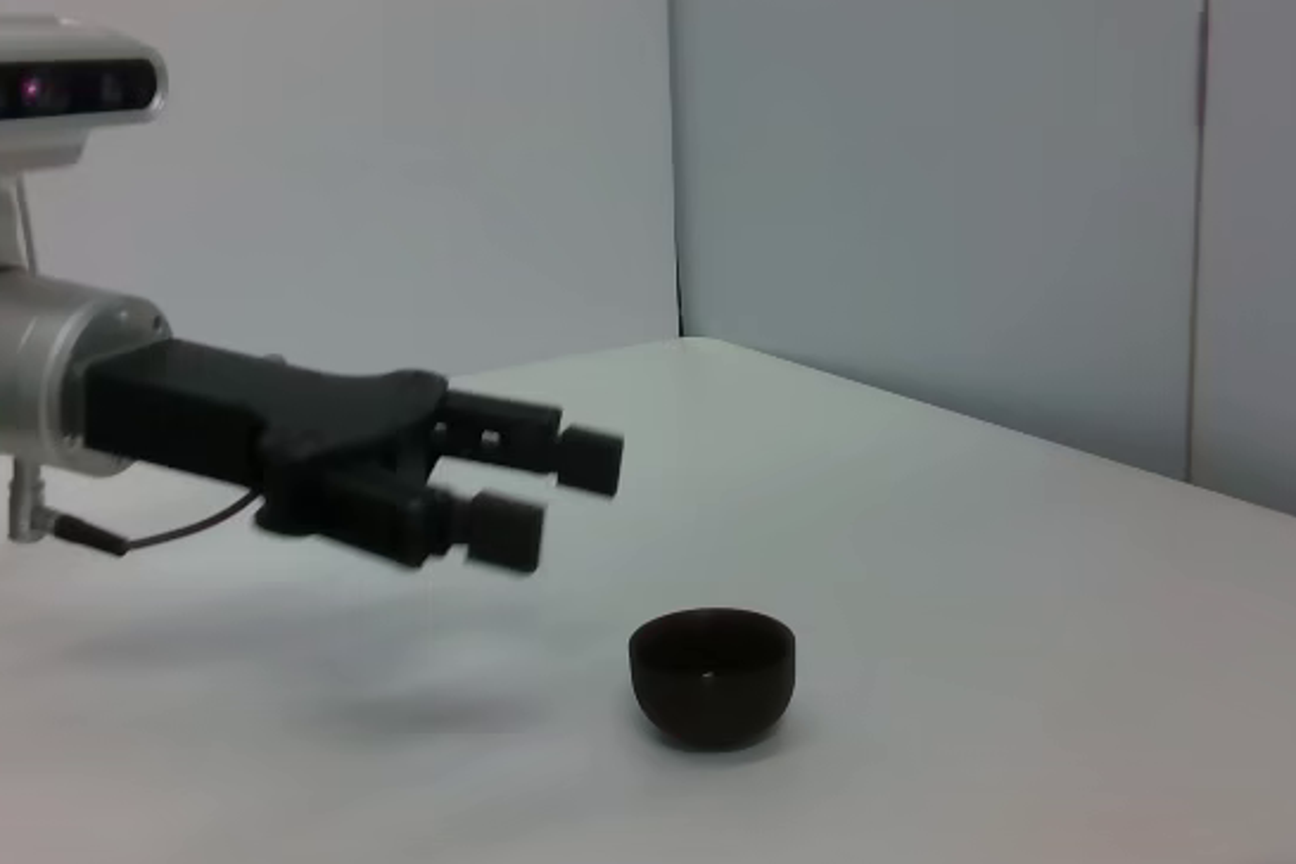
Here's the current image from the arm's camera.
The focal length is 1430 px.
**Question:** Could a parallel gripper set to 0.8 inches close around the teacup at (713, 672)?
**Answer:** no

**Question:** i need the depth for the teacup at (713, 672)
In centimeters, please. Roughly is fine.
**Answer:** 45 centimeters or so.

